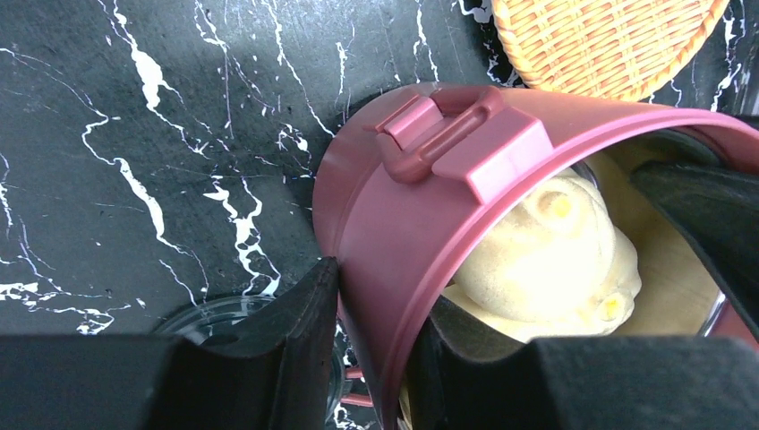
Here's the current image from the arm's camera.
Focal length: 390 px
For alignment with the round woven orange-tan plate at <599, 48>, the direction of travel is right.
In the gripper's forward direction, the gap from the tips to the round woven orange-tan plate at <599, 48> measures 15.9 centimetres.
